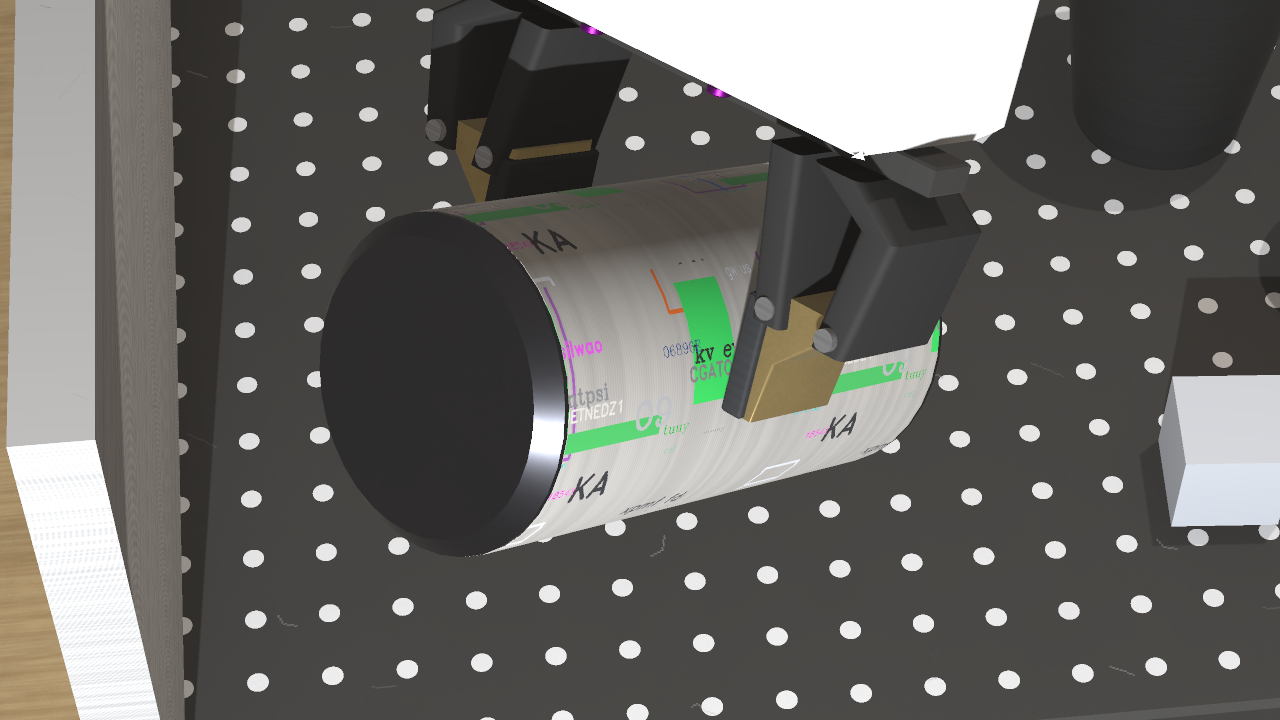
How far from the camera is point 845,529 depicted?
92.5 cm

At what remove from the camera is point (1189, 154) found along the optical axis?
3.288 ft

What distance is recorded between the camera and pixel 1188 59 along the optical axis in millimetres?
956

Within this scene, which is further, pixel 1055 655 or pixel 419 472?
pixel 1055 655

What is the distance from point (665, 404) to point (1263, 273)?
1.413 feet

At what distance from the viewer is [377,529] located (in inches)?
36.41

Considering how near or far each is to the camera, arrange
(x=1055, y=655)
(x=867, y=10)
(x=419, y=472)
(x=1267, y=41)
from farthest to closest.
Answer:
(x=1267, y=41), (x=1055, y=655), (x=419, y=472), (x=867, y=10)

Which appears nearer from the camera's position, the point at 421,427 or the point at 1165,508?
the point at 421,427

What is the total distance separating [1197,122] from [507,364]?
1.505ft

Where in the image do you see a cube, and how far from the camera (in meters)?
(1222, 450), 0.904 meters

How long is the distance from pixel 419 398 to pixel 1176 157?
46.3cm

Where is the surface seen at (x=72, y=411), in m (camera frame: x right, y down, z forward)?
(-0.129, 0.012, 0.722)

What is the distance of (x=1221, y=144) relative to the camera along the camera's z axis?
1007mm

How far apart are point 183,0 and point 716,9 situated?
49.9cm

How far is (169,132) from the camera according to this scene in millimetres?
1004

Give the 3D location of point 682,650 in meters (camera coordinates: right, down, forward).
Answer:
(0.012, 0.083, 0.900)

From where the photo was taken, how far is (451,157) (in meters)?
1.012

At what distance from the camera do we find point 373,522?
926 mm
